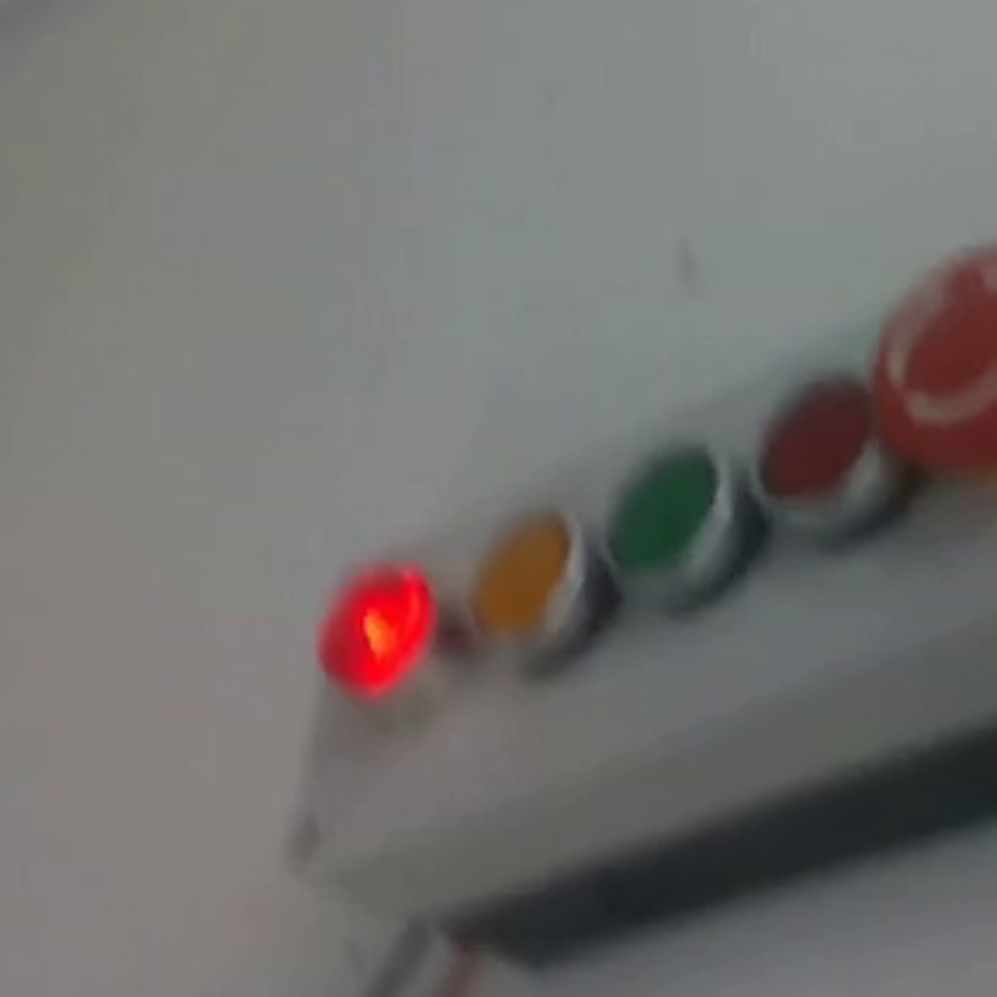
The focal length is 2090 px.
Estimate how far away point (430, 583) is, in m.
0.395
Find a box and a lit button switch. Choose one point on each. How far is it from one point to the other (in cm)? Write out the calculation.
Box: at (874, 673), depth ~ 32.4 cm
Lit button switch: at (379, 628), depth ~ 38.6 cm
Offset across the image ~ 8.7 cm
Depth offset = 38.6 - 32.4 = 6.2 cm
Distance = sqrt(offset across the image**2 + depth offset**2) = sqrt(8.7**2 + 6.2**2) = 10.7 cm
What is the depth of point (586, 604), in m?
0.362
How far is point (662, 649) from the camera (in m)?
0.353
